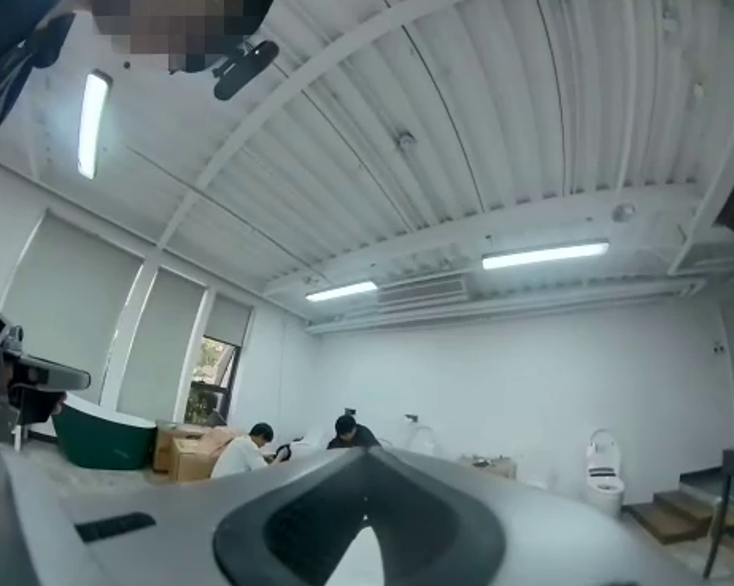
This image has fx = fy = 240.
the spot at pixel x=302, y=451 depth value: 303 cm
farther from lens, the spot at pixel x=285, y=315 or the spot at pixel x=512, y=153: The spot at pixel x=285, y=315
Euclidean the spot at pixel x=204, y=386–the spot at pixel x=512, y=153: 454 cm
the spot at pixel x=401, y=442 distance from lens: 301 cm
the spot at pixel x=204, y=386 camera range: 305 cm
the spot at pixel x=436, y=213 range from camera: 219 cm
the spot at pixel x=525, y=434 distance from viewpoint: 224 cm
